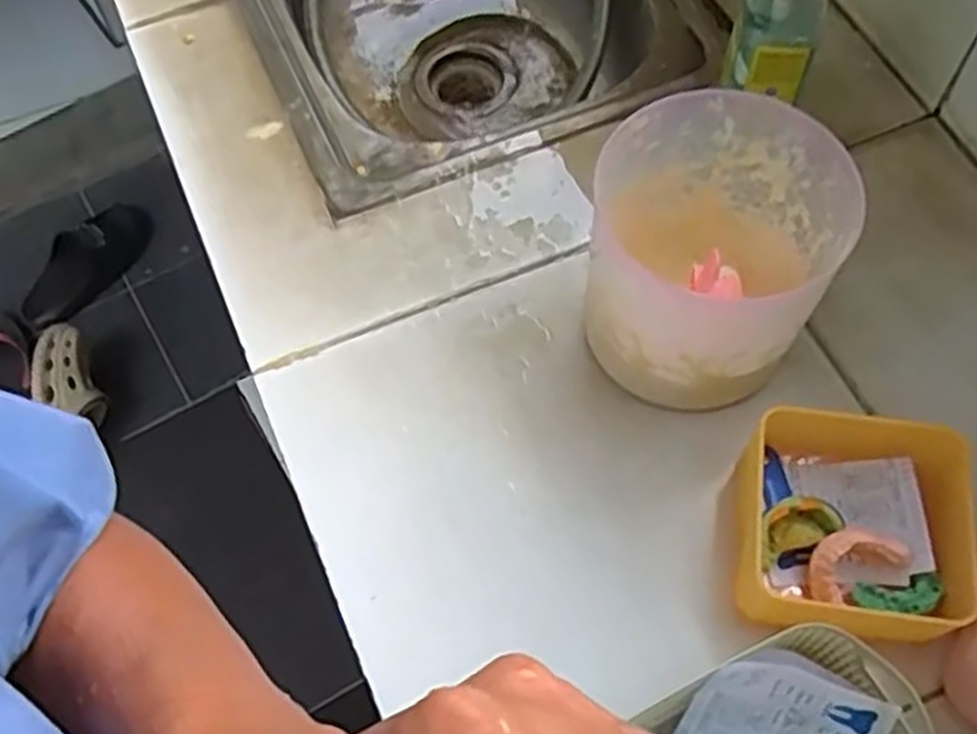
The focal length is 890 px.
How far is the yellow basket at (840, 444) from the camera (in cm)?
58.0
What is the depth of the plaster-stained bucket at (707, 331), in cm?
61.8
